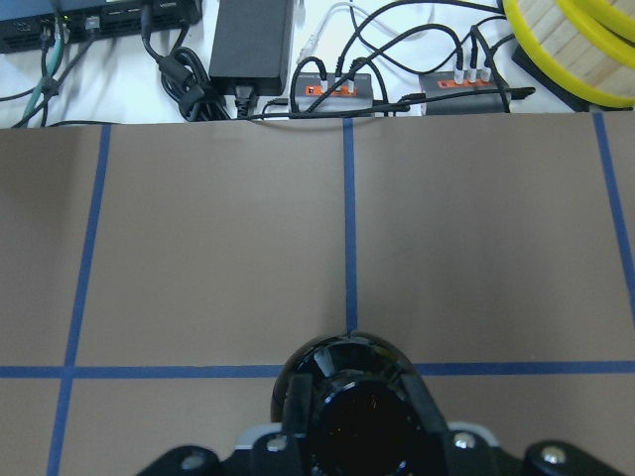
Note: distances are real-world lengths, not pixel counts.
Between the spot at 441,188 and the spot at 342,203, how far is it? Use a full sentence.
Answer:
Going straight from the spot at 342,203 to the spot at 441,188 covers 9.2 cm.
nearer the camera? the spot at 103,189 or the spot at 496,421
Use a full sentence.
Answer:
Looking at the spot at 103,189 and the spot at 496,421, what sits nearer the lens is the spot at 496,421.
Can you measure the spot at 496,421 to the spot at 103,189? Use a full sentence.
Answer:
The actual distance between the spot at 496,421 and the spot at 103,189 is close to 40.3 cm.
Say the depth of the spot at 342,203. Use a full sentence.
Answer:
Looking through the camera, the spot at 342,203 is about 42.6 cm away.
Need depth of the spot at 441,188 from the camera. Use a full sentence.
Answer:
The spot at 441,188 has a depth from the camera of 42.7 cm.
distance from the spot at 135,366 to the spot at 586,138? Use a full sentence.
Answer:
The segment joining the spot at 135,366 and the spot at 586,138 has a length of 45.9 cm.
